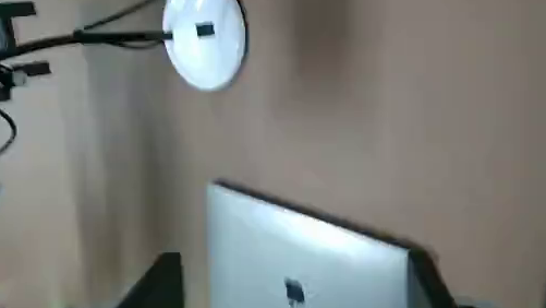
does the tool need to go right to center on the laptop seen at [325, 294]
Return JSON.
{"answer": true}
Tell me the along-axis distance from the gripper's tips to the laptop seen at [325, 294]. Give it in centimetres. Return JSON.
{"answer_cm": 29.1}
